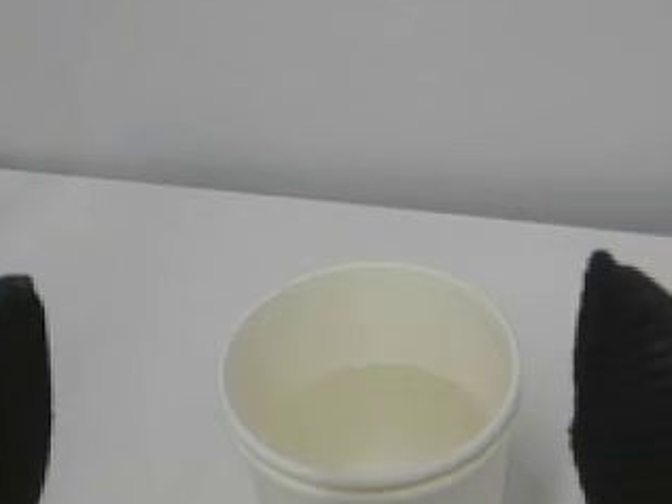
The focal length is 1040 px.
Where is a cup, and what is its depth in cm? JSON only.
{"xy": [369, 378], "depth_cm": 29.5}
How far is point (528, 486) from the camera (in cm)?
32.3
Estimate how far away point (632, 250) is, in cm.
42.0
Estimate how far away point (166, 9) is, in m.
0.47
